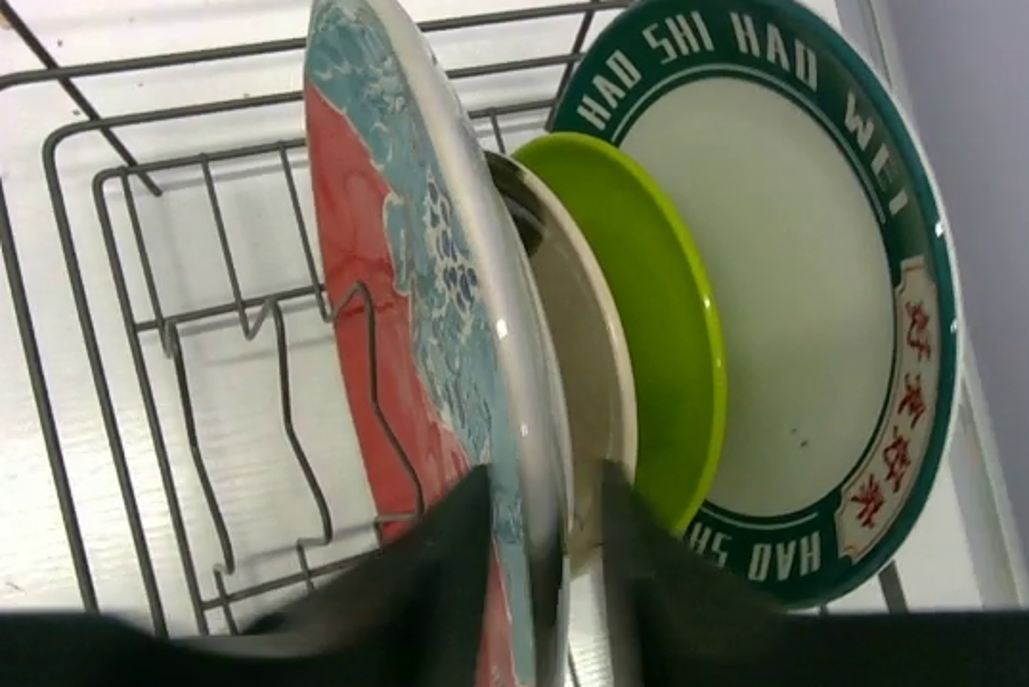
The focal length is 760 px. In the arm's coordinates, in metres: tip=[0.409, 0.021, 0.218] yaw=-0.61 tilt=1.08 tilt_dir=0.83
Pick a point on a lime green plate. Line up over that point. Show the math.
Lime green plate: pixel (634, 230)
Going straight down, the gripper lands at: (545, 478)
Error right in the image ≈ 0.040 m
Error up in the image ≈ 0.079 m
Image right, in the arm's axes = (cos(yaw), sin(yaw)) = (cos(-0.61), sin(-0.61)) = (0.820, -0.573)
Image up, in the arm's axes = (-sin(yaw), cos(yaw)) = (0.573, 0.820)
Move = error right * image right + error up * image up = 0.040 * (0.820, -0.573) + 0.079 * (0.573, 0.820) = (0.078, 0.042) m
New position = tip + move = (0.409, 0.021) + (0.078, 0.042) = (0.487, 0.063) m
Length of the move = sqrt(0.078^2 + 0.042^2) = 0.089 m
Already lined up (within 0.02 m)? 0.089 >= 0.02, so no
